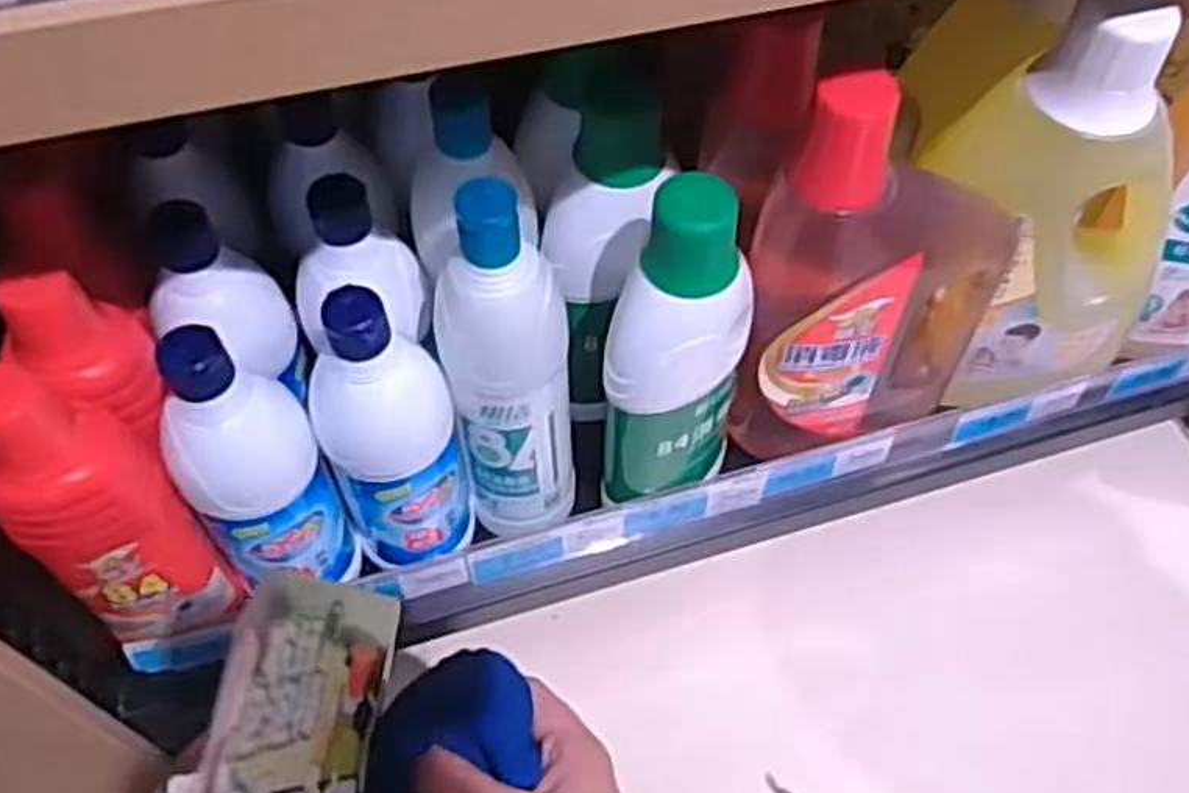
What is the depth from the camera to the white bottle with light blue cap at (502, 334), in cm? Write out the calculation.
Opposite edges: (474, 178), (534, 534)
Real span across the view ≈ 18.6 cm
Apparent span = √((534 - 474)² + (534 - 178)²) = 361 px
Focal length ≈ 1040 px
Distance from the camera = focal length · real span / apparent span = 1040 · 18.6 / 361 = 53.6 cm
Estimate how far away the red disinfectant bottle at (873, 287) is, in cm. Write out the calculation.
Opposite edges: (900, 84), (735, 445)
Real span across the view ≈ 21.8 cm
Apparent span = √((900 - 735)² + (445 - 84)²) = 397 px
Distance from the camera = focal length · real span / apparent span = 1040 · 21.8 / 397 = 57.1 cm
